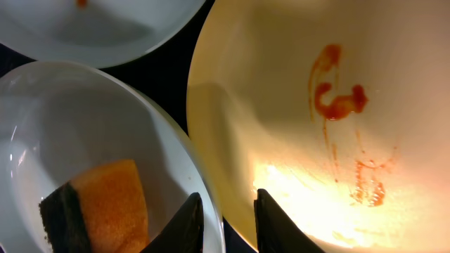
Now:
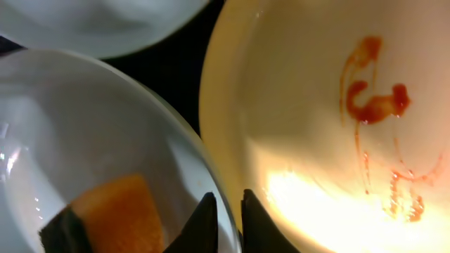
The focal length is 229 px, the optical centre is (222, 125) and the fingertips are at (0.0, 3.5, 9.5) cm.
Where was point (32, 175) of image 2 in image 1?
[36, 173]
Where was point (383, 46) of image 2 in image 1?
[343, 53]
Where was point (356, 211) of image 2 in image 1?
[328, 198]
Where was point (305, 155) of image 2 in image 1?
[282, 149]
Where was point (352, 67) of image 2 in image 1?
[318, 71]
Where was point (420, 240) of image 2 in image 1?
[383, 222]
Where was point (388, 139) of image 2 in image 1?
[351, 133]
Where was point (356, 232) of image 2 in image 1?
[328, 217]
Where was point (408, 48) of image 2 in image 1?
[363, 55]
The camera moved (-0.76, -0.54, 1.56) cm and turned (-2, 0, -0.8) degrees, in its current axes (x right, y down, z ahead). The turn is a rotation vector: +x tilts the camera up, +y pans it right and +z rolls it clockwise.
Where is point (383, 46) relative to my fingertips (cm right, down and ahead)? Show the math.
Same point in image 1: (343, 53)
Lens distortion: small
Without the rotation = (343, 53) rotated by (2, 0, 0.8) degrees = (345, 46)
Disparity in x = 345 − 383 = -38 px
Pixels from centre = 345 − 222 = 123 px
Depth = (focal length × move right − pixels from centre × move ahead) / disparity = (229 × (-0.76) − 123 × 1.56) / (-38) = (-174.04 − 191.88) / (-38) = -365.92 / (-38) = 9.6 cm
Right of the camera = (x − centre x) × depth / focal length = (383 − 222) × 9.6 / 229 = 6.7 cm
Down from the camera = (y − centre y) × depth / focal length = (46 − 125) × 9.6 / 229 = -3.3 cm
From the fingertips = (right, down, depth) − fingertips = (6.7, -3.3, 9.6) − (0.0, 3.5, 9.5) = (6.7, -6.8, 0.1) cm
Would closing now pinch that exact spot? no
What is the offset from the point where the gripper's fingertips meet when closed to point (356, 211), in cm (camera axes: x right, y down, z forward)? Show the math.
Same point in image 1: (328, 198)
Lens distortion: small
Without the rotation = (328, 198) rotated by (2, 0, 0.8) degrees = (326, 191)
Disparity in x = 326 − 356 = -30 px
Pixels from centre = 326 − 222 = 104 px
Depth = (focal length × move right − pixels from centre × move ahead) / disparity = (229 × (-0.76) − 104 × 1.56) / (-30) = (-174.04 − 162.24) / (-30) = -336.28 / (-30) = 11.2 cm
Right of the camera = (x − centre x) × depth / focal length = (356 − 222) × 11.2 / 229 = 6.6 cm
Down from the camera = (y − centre y) × depth / focal length = (211 − 125) × 11.2 / 229 = 4.2 cm
From the fingertips = (right, down, depth) − fingertips = (6.6, 4.2, 11.2) − (0.0, 3.5, 9.5) = (6.6, 0.7, 1.7) cm
Would closing now pinch that exact spot? no
